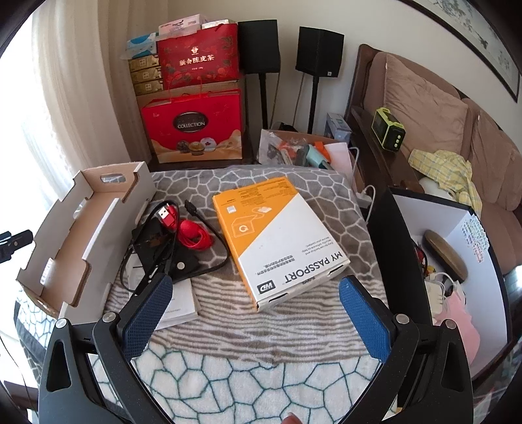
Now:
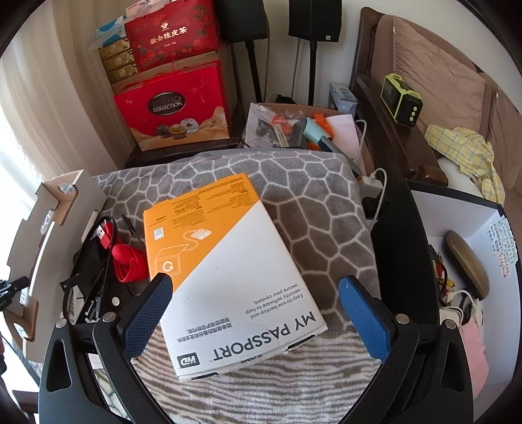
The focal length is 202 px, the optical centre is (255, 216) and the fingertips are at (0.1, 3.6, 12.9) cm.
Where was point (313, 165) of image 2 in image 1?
[323, 178]
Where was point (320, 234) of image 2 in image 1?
[333, 220]
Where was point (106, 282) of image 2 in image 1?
[174, 249]
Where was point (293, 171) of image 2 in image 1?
[310, 181]
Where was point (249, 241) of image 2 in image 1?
[297, 214]
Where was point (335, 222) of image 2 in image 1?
[341, 213]
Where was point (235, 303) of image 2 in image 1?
[295, 247]
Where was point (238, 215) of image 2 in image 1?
[287, 199]
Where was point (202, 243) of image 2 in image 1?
[266, 214]
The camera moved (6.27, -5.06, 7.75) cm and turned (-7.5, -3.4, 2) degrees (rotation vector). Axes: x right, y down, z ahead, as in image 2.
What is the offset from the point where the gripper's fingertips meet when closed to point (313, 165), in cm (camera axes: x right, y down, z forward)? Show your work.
In image 1: (323, 178)
Lens distortion: too large to triangulate
Estimated depth ≈ 23.7 cm
Right of the camera ≈ 7.1 cm
Down from the camera ≈ -6.4 cm
From the fingertips = (right, down, depth) − fingertips = (7.1, -6.4, 23.7) − (0.1, 3.6, 12.9) = (7.0, -10.0, 10.8) cm
Between the fingers? no
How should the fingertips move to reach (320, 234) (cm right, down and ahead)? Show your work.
In image 1: (333, 220)
Lens distortion: small
With the camera's turn undone = (333, 220) rotated by (7.5, 3.4, -2) degrees = (347, 190)
Parallax in y = 190 − 234 = -44 px
Pixels from centre = 190 − 216 = -26 px
Depth = (focal length × move down − pixels from centre × move ahead) ÷ parallax = (202 × (-5.06) − (-26) × 7.75) ÷ (-44) = (-1022.12 − (-201.5)) ÷ (-44) = -820.62 ÷ (-44) = 18.7 cm
Right of the camera ≈ 6.2 cm
Down from the camera ≈ 1.7 cm
From the fingertips = (right, down, depth) − fingertips = (6.2, 1.7, 18.7) − (0.1, 3.6, 12.9) = (6.1, -1.9, 5.8) cm
Between the fingers? no
